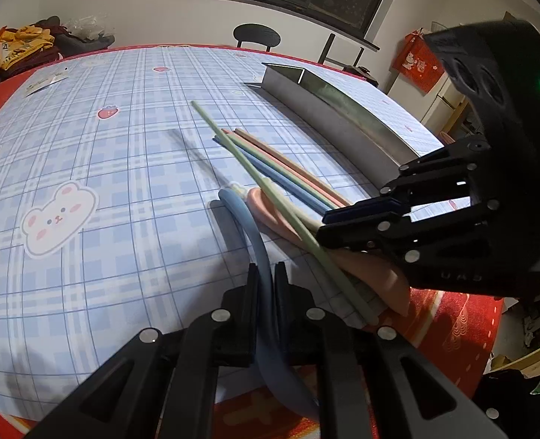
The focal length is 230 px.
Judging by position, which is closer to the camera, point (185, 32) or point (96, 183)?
point (96, 183)

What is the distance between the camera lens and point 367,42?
4.283ft

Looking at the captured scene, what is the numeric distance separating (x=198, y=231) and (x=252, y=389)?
9.8 centimetres

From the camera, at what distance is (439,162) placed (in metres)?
0.120

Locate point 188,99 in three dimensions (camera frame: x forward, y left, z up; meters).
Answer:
(0.238, 0.098, 0.144)

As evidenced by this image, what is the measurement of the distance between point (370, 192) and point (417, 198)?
9.9 centimetres

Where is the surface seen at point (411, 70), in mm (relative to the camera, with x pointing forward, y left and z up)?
(1382, -1213, 1255)

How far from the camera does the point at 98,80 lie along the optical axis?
22.4 centimetres

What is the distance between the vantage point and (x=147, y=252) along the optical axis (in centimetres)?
12.0

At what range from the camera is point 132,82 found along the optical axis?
23.7cm

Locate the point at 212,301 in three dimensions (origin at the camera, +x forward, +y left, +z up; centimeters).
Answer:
(11.7, 3.1, -4.5)

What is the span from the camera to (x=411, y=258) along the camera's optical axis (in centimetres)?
8.6

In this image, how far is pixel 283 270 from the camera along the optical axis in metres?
0.114

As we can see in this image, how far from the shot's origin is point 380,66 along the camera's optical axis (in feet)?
5.121

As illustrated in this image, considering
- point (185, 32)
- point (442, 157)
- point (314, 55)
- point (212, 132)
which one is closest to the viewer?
point (442, 157)

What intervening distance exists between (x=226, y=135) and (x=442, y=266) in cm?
18.7

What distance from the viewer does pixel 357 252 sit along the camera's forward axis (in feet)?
0.472

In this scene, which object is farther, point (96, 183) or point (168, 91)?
point (168, 91)

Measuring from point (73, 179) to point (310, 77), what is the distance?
37.2cm

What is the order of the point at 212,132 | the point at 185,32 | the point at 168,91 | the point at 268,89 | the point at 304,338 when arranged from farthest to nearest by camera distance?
the point at 185,32, the point at 268,89, the point at 168,91, the point at 212,132, the point at 304,338

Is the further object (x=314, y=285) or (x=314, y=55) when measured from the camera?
(x=314, y=55)

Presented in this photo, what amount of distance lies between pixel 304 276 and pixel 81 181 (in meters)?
0.178

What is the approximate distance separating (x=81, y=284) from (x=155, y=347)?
77mm
